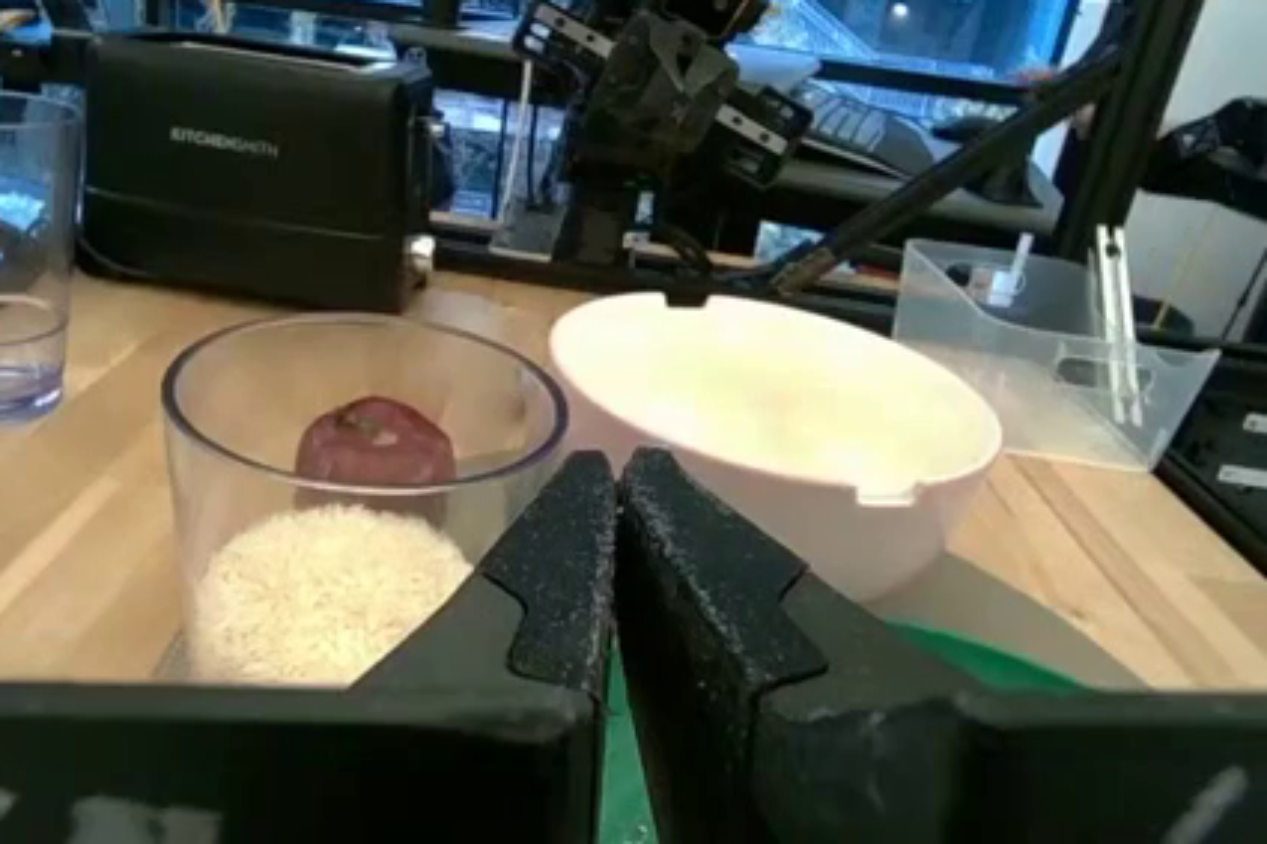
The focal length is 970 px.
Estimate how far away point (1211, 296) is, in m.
3.248
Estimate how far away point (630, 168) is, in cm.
74.1
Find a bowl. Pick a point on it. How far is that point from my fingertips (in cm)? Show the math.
Where the fingertips would meet: pixel (602, 486), depth ≈ 11.0 cm
Bowl: pixel (833, 430), depth ≈ 45.9 cm
Forward = object depth - fingertip depth = 45.9 - 11.0 = 34.9 cm
Right of the fingertips ≈ 14.2 cm
Down from the fingertips ≈ 3.5 cm
Total distance = sqrt(forward^2 + right^2 + down^2) = sqrt(34.9^2 + 14.2^2 + 3.5^2) = 37.8 cm
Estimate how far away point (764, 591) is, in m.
0.071
